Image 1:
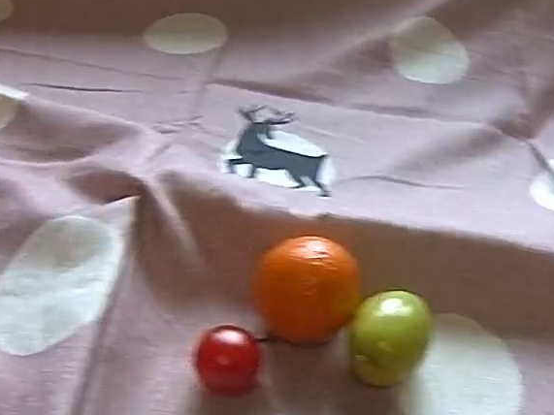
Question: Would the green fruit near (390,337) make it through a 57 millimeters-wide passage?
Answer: Yes

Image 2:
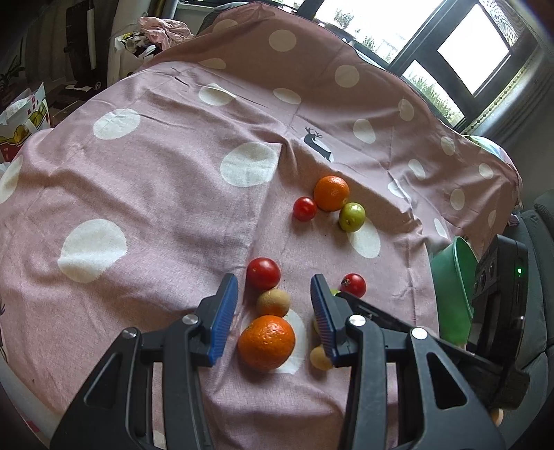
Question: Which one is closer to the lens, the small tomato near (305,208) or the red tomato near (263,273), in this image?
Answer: red tomato

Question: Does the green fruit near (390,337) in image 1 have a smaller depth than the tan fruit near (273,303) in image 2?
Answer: No

